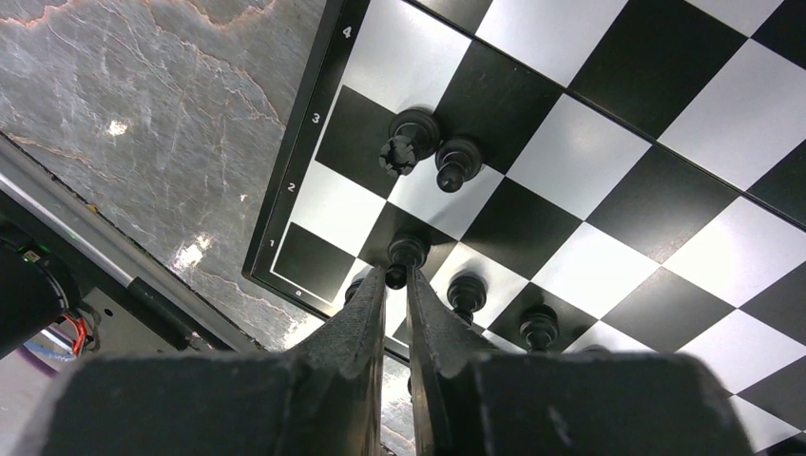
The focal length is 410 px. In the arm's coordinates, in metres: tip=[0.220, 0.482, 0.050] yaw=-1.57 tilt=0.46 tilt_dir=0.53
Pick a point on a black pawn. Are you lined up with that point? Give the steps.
Black pawn: at (407, 251)
Where the gripper would land: (404, 258)
Offset right in the image ≈ 0.002 m
Offset up in the image ≈ 0.003 m
Image right, in the arm's axes = (cos(yaw), sin(yaw)) = (cos(-1.57), sin(-1.57)) = (0.001, -1.000)
Image up, in the arm's axes = (-sin(yaw), cos(yaw)) = (1.000, 0.001)
Move = offset right × image right + offset up × image up = 0.002 × (0.001, -1.000) + 0.003 × (1.000, 0.001) = (0.003, -0.002) m
Target = tip + move = (0.220, 0.482) + (0.003, -0.002) = (0.223, 0.480) m
Length of the move = √(0.003² + (-0.002)²) = 0.004 m
Lined up (within 0.02 m)? 0.004 < 0.02, so yes
